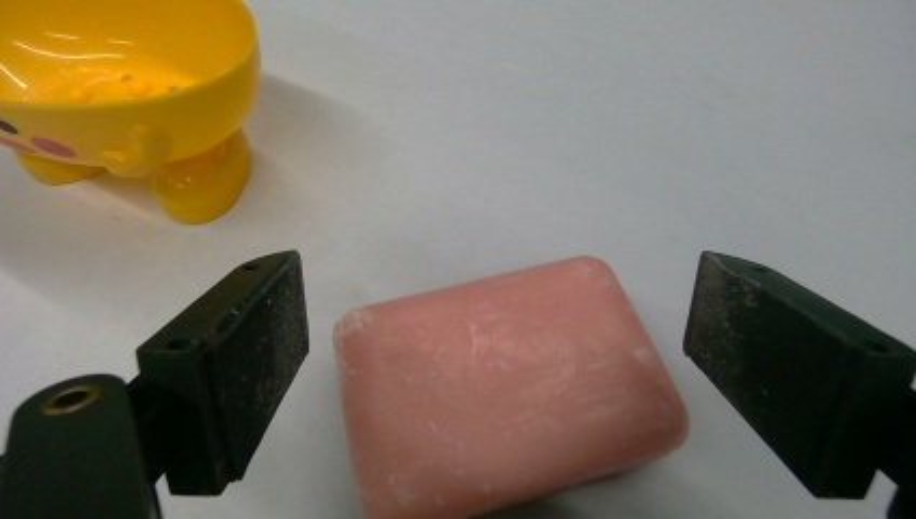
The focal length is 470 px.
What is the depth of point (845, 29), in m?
0.23
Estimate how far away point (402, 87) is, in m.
0.21
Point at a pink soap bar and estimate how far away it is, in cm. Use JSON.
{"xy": [510, 394], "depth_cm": 10.6}
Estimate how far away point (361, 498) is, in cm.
9.7
